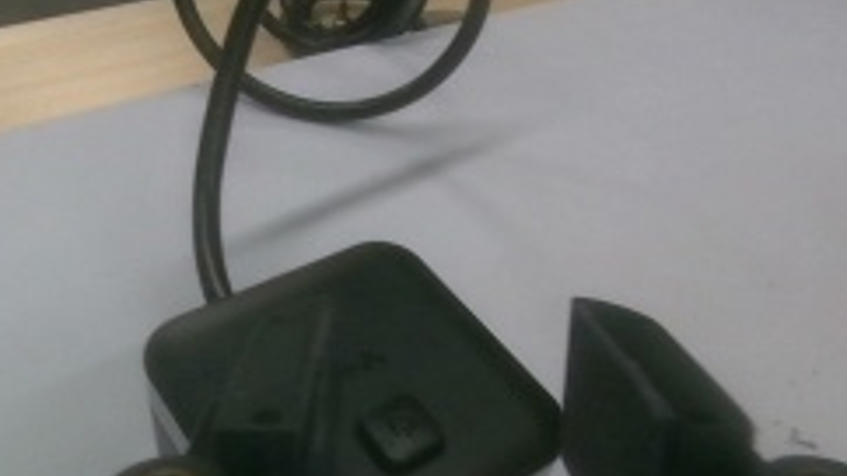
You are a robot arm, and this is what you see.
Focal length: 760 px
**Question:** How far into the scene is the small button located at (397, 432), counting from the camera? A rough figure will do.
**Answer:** 125 millimetres

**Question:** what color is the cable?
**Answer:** the cable is black.

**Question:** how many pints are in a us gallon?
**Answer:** there are 8 pints in a us gallon.

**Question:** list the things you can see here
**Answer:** boxy device with a button, cable, gripper fingers, pale surface, wooden strip

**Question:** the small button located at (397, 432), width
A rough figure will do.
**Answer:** 12 millimetres

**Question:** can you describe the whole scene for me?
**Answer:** a dark boxy device with rounded corners and a square button sits on a pale greyish surface, with a cable running from it and looping near the top. dark gripper fingers reach in from the bottom, one in front of the device and one to its right. a strip of light wood runs along the upper left.

